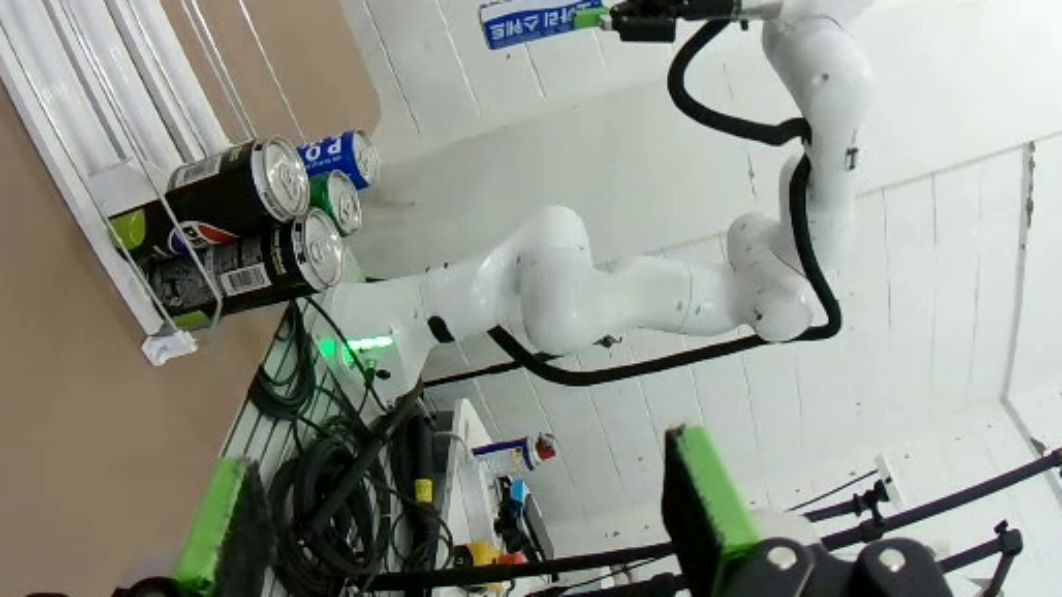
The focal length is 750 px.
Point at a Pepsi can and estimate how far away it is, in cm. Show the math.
Location: (226, 195)
Edges: (196, 164), (224, 242)
Apparent size = √((224 - 196)² + (242 - 164)²) = 83 px
Real size ≈ 5.3 cm
Distance = focal length · real size / apparent size = 750 · 5.3 / 83 = 47.9 cm
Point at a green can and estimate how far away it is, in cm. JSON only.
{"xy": [335, 197], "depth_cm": 54.2}
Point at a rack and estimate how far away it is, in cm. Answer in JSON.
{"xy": [114, 104], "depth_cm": 50.5}
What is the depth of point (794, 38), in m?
0.753
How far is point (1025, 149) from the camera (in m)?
1.978
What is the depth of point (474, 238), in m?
2.224
